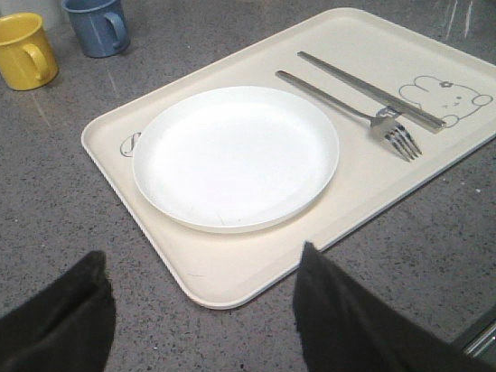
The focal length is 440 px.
- Does dragging the yellow mug located at (14, 40) leftward take it away from the middle of the image?
- yes
- Suppose you set the white plate located at (234, 159) and the yellow mug located at (14, 40) one over the other. Which one could fully conceal the other beneath it, the yellow mug located at (14, 40) or the white plate located at (234, 159)?
- the white plate
- If this photo were mirrored left to right, would the yellow mug located at (14, 40) end up on the left half?
- no
- A slot cut to match the width of the yellow mug located at (14, 40) is used for the white plate located at (234, 159). Is the slot too narrow or too wide for it?
- too narrow
